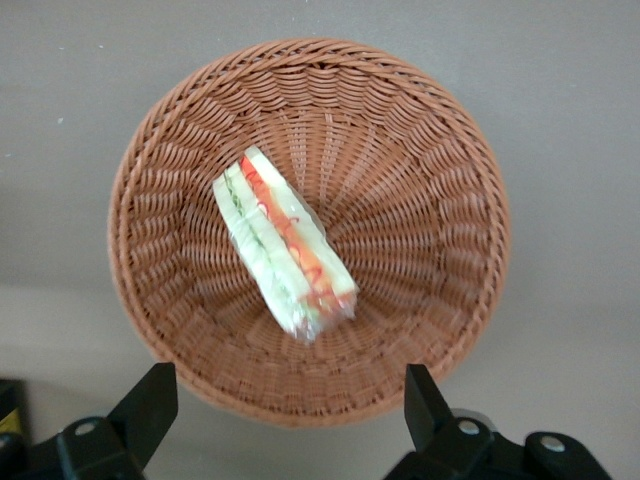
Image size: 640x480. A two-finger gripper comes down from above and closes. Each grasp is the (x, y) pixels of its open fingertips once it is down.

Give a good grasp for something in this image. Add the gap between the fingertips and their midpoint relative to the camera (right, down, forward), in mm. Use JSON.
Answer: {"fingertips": [[265, 324], [340, 222]], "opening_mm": 80, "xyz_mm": [-13, 18, 238]}

